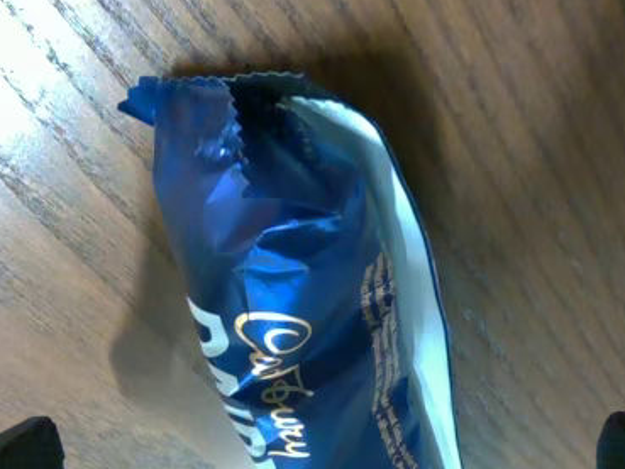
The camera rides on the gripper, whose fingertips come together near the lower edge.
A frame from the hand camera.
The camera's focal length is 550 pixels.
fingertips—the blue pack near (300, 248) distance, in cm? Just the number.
4.7
